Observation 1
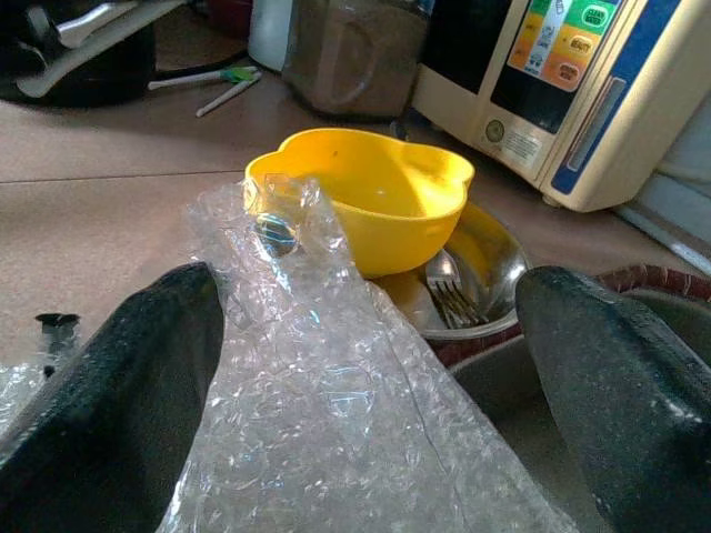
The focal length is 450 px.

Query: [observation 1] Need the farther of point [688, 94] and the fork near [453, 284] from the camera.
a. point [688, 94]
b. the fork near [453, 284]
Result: a.
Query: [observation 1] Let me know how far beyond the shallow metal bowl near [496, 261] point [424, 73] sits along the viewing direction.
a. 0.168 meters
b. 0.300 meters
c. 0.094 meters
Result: a.
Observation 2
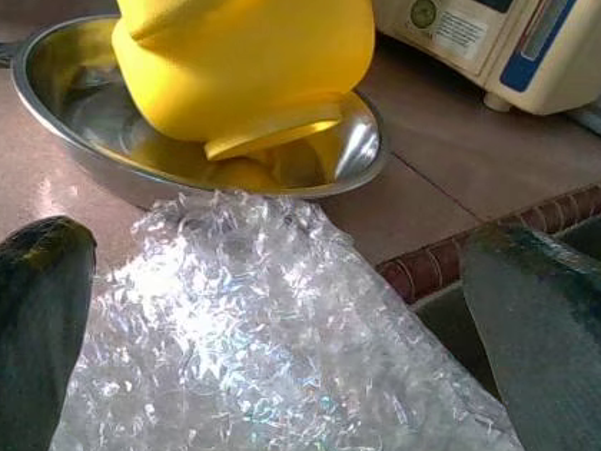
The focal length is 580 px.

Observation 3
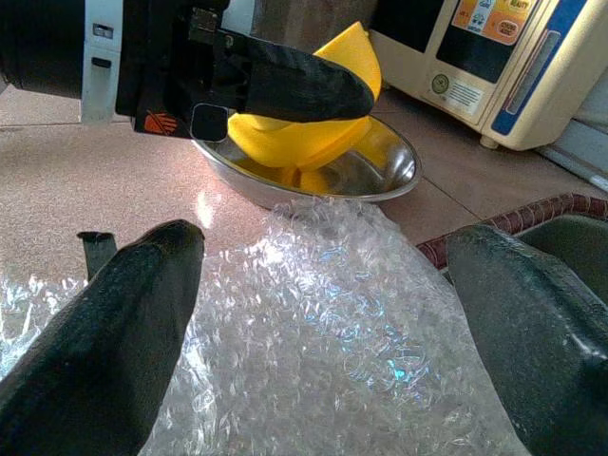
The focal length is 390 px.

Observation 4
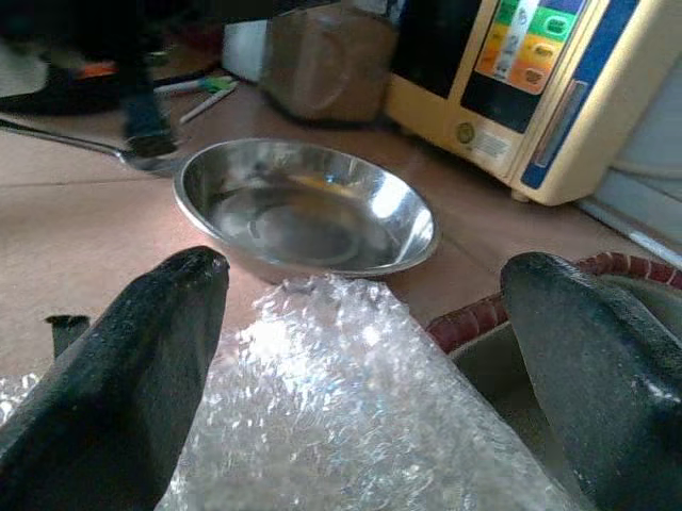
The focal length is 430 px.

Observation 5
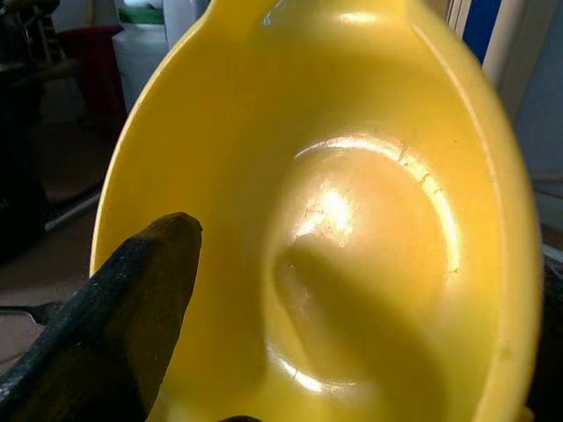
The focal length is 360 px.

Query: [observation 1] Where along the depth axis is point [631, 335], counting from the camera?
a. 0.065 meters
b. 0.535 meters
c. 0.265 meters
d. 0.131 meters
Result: a.
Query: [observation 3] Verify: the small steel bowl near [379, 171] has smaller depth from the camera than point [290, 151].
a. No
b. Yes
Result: a.
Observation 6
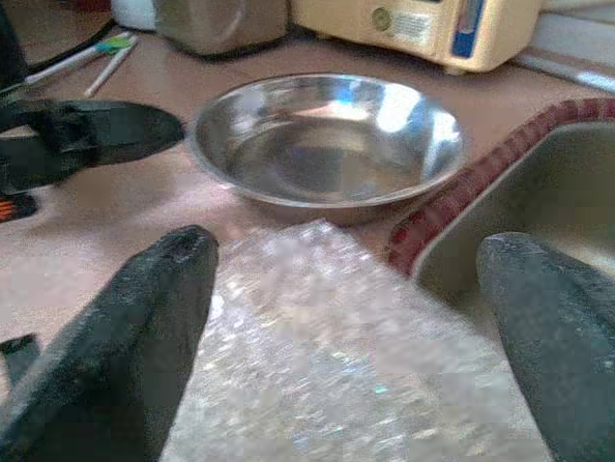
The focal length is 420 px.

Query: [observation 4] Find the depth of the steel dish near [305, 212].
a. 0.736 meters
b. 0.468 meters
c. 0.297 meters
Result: c.
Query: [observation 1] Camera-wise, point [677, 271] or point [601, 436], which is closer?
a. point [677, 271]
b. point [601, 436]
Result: b.
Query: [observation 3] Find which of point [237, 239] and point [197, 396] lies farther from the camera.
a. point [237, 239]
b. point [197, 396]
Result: a.
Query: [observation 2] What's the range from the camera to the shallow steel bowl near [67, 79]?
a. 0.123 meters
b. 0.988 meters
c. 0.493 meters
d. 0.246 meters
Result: d.
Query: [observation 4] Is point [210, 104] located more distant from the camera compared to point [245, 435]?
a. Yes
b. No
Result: a.
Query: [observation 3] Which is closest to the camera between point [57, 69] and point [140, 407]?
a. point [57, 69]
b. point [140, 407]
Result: b.
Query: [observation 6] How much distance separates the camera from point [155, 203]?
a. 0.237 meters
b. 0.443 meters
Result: a.
